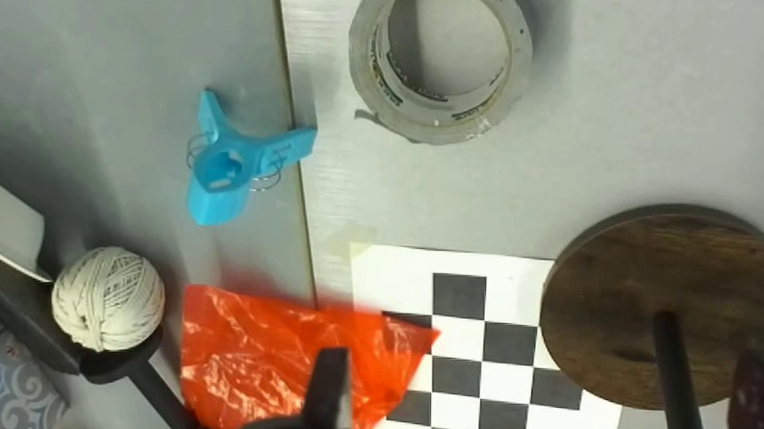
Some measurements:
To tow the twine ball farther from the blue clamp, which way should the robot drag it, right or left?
left
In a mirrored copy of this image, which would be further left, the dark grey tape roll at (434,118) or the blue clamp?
the dark grey tape roll
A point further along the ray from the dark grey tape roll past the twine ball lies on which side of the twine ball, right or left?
left
